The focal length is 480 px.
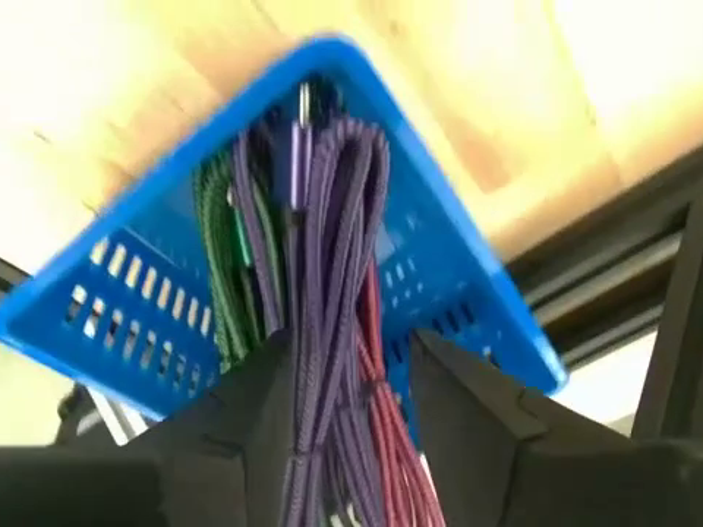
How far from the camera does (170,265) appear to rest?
0.175 metres

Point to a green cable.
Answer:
[230,249]

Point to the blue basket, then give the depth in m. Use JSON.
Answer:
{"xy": [82, 314], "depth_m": 0.140}

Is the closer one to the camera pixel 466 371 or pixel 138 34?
pixel 466 371

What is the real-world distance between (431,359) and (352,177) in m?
0.049

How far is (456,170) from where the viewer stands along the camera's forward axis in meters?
0.179

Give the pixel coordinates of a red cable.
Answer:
(381, 395)

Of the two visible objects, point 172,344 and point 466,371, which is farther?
point 172,344

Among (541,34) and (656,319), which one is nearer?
(541,34)

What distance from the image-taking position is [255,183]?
12.6cm

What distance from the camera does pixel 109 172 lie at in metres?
0.149

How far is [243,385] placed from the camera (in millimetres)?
73

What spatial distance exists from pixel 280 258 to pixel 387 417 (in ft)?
0.194

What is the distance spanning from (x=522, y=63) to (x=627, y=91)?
4.4 centimetres

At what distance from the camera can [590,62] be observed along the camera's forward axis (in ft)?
0.530

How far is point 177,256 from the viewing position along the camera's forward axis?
17.4cm

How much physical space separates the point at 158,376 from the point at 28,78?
101 mm

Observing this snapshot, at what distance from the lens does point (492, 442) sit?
0.071 m

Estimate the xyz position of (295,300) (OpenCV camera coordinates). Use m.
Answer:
(-0.015, 0.010, 0.124)

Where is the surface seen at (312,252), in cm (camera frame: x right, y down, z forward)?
(-1.0, -0.3, 11.9)
